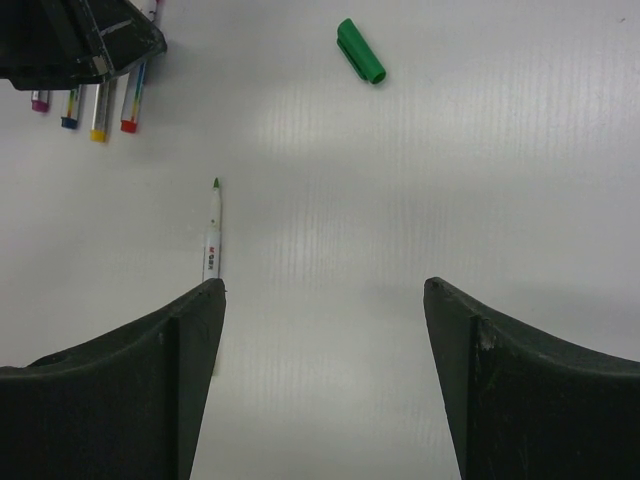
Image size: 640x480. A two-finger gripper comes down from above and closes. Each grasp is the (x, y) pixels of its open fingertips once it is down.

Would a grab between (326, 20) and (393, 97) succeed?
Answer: Yes

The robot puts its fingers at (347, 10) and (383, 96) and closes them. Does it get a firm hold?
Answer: Yes

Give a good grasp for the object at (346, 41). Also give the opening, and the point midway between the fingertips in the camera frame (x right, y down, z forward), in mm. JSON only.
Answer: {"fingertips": [[324, 10], [399, 105]], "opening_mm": 82, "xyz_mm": [21, -115, 238]}

